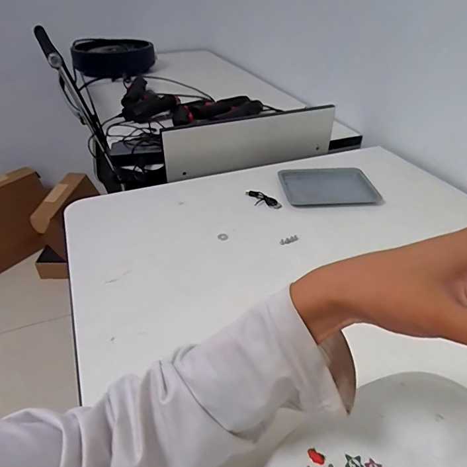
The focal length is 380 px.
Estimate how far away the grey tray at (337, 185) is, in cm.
72.6
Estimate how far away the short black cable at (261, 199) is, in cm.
68.1
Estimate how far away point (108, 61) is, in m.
1.367
